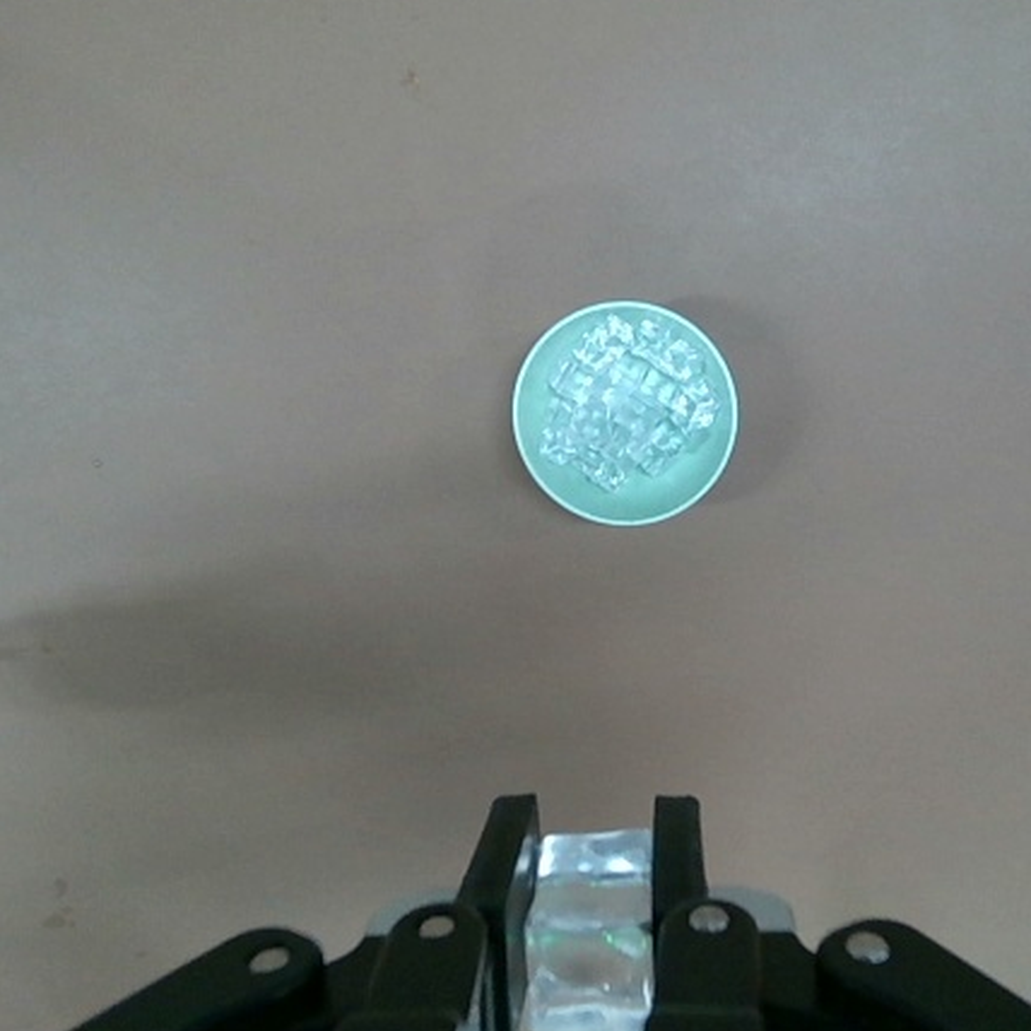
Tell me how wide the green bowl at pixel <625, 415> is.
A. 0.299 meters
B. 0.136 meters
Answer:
B
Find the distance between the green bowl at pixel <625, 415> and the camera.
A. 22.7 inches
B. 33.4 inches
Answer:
A
